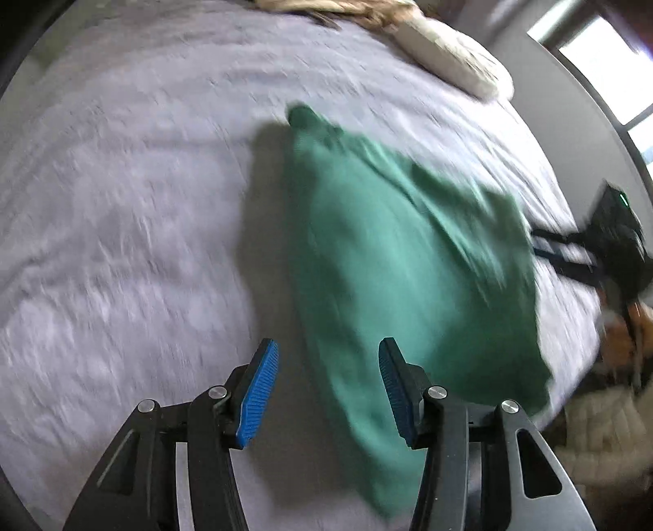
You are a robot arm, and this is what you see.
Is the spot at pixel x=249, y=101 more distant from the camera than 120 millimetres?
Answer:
Yes.
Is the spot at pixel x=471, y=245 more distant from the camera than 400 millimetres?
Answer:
No.
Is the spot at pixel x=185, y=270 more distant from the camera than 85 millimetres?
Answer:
Yes.
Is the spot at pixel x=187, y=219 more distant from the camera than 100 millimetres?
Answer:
Yes.
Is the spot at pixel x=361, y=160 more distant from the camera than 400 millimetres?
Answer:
No.
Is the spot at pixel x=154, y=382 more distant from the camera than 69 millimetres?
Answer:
Yes.
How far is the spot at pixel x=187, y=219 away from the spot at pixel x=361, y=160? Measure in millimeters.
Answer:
183
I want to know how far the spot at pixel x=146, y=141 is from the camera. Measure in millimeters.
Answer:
214
